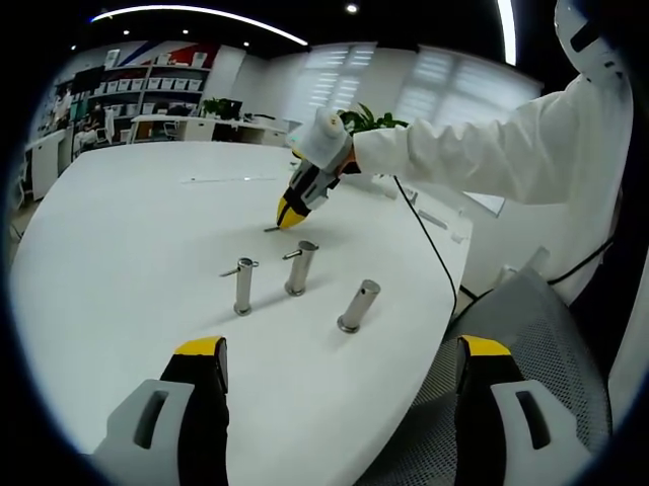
Operator: Distance from camera to the spot at pixel x=277, y=409: does it exceed 30 centimeters?
Robot: No
Operator: Depth to the spot at pixel x=374, y=398, please. Answer in a sentence.
Robot: The distance from the camera to the spot at pixel x=374, y=398 is 16.4 centimeters.
Operator: What's the extra depth of the spot at pixel x=242, y=91 beyond the spot at pixel x=449, y=408? Answer in a sentence.
Robot: Along the depth axis, the spot at pixel x=242, y=91 lies beyond the spot at pixel x=449, y=408 by 357.4 centimeters.
Operator: What's the spatial distance between the spot at pixel x=374, y=398 and the spot at pixel x=451, y=256? Answer in a sentence.
Robot: The distance separating the spot at pixel x=374, y=398 and the spot at pixel x=451, y=256 is roughly 53.3 centimeters.
Operator: The spot at pixel x=451, y=167 is how far from the camera? Answer in a sentence.
Robot: The z-distance from the camera to the spot at pixel x=451, y=167 is 26.8 centimeters.
Operator: Estimate the distance between the camera and the spot at pixel x=451, y=256. Answer in a sentence.
Robot: In this image, the depth of the spot at pixel x=451, y=256 is roughly 58.2 centimeters.
Operator: Is the spot at pixel x=350, y=198 less than 30 centimeters away from where the picture was taken?
Robot: No
Operator: What distance is there between the spot at pixel x=350, y=198 and the spot at pixel x=449, y=408? Answer in a sentence.
Robot: From the spot at pixel x=350, y=198 to the spot at pixel x=449, y=408 it is 62.9 centimeters.
